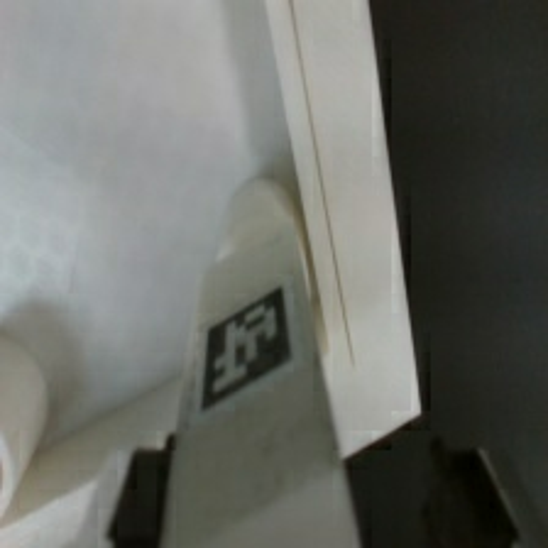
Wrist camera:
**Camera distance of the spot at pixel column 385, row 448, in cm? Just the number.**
18.0

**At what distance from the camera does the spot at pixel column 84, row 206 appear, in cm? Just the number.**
15.0

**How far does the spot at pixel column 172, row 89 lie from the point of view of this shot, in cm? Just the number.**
14.0

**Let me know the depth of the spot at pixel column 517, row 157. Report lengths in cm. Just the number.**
15.2

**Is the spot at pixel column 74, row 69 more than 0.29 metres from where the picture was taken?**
No.

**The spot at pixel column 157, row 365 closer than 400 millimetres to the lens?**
Yes.

